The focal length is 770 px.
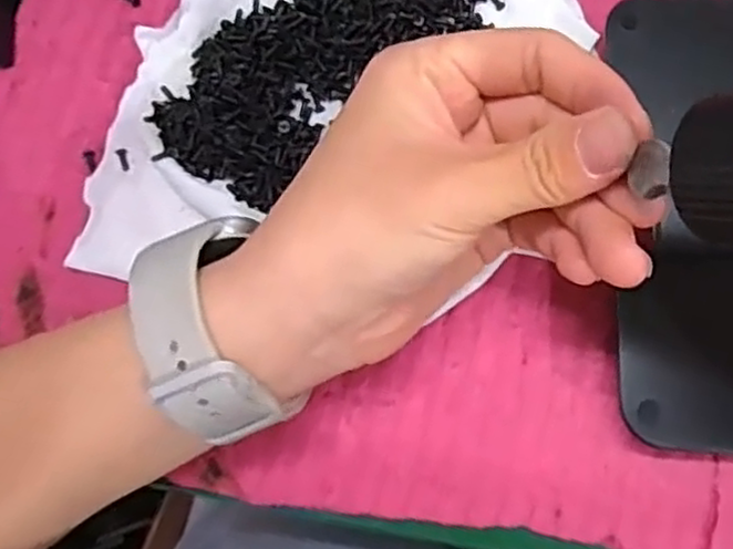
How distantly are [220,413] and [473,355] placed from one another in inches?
3.50

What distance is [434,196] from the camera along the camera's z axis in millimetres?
196

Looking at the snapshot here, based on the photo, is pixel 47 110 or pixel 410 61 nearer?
pixel 410 61

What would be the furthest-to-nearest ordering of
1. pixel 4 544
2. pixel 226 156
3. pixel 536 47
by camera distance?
pixel 226 156
pixel 4 544
pixel 536 47

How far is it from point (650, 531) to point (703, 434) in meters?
0.039

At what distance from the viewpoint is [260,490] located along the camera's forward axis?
28.2 cm

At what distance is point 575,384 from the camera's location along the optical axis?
0.268 metres

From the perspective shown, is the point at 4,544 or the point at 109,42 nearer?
the point at 4,544

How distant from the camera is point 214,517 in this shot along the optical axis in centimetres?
54.5

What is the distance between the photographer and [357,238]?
199 mm

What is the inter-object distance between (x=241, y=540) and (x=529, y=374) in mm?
303

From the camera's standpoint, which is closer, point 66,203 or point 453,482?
point 453,482

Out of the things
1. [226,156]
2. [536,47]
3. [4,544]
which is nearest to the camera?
[536,47]

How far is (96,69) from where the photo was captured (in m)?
0.314

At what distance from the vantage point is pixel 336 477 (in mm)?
278

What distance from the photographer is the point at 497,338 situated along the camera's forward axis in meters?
0.273

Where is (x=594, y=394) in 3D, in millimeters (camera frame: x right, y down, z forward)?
(80, 41, 266)

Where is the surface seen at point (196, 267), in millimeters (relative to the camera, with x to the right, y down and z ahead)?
(-44, -4, 224)

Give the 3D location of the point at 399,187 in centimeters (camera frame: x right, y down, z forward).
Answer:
(0.9, -2.3, 19.8)

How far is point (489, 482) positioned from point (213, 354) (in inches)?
4.18

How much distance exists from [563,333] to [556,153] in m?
0.102

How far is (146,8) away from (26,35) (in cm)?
4.6

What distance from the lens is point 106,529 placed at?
996 millimetres
